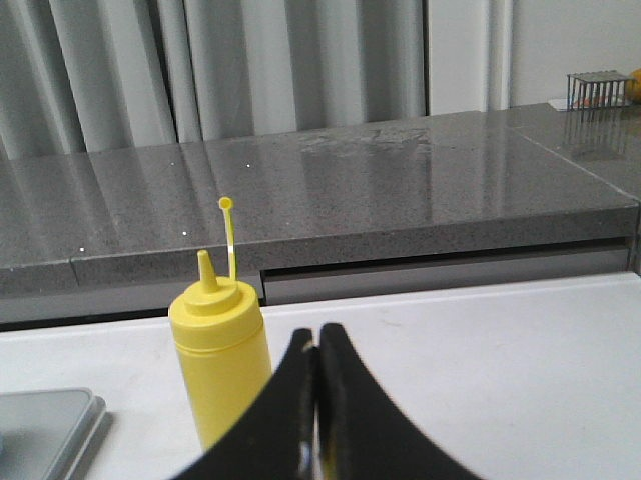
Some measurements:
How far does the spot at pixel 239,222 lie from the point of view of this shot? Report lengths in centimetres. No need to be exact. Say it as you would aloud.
sixty-five centimetres
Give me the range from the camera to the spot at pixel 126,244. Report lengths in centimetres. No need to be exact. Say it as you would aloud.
sixty-three centimetres
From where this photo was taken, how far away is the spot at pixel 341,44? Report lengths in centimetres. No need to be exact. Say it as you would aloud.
one hundred ten centimetres
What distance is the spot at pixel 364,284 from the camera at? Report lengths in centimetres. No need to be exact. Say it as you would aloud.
sixty-three centimetres
